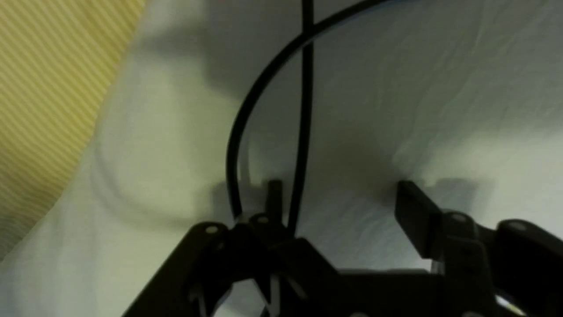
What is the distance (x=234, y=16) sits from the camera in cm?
13.8

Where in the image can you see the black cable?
(304,118)

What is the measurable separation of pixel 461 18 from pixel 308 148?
8.6 cm

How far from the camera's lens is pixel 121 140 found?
170 mm

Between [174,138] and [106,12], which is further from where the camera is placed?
[106,12]

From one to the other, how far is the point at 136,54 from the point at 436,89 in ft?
0.466

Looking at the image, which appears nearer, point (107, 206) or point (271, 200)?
point (271, 200)

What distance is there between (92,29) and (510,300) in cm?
33.5

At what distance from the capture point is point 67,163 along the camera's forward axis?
0.328m

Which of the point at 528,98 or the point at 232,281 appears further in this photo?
the point at 528,98

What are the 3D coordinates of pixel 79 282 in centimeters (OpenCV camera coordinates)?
(-12.6, 7.5, 20.0)

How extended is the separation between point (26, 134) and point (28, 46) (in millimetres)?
84

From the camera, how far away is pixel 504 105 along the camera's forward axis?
15.6cm

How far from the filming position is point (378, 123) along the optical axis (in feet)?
0.507

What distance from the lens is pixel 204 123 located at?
157 mm

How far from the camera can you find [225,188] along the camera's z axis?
16.6cm

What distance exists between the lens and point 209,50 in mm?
145

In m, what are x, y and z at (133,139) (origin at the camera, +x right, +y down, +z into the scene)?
(-0.078, -0.011, 0.167)
